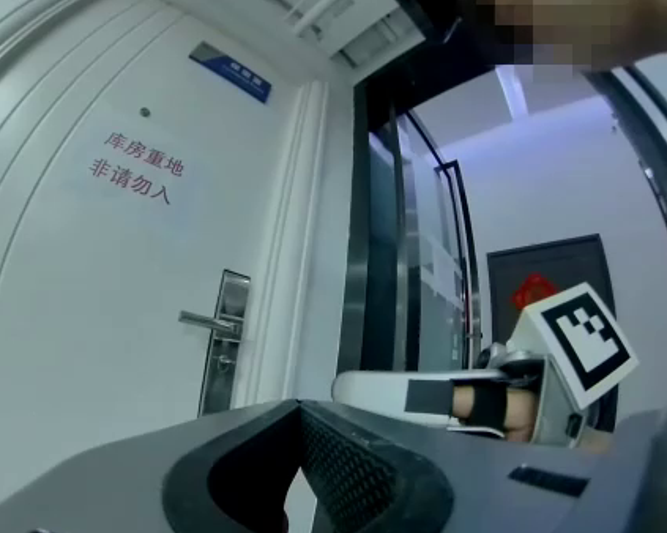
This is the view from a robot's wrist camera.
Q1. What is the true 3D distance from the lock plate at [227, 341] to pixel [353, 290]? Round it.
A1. 16 inches

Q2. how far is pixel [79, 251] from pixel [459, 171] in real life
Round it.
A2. 78 inches

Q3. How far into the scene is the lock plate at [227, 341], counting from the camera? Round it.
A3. 18 inches

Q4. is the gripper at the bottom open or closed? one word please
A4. open

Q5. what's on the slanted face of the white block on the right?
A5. a black and white square marker

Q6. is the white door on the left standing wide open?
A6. no, it's shut

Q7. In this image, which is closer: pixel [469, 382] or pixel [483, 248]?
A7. Pixel [469, 382]

